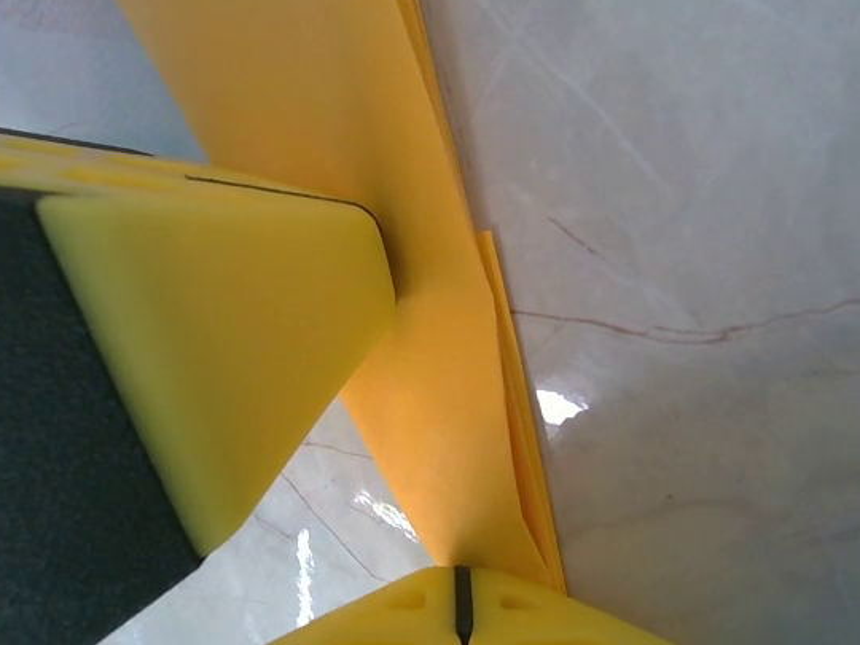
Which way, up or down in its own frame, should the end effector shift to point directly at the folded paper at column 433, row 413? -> up
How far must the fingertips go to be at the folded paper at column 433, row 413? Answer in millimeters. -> 30 mm
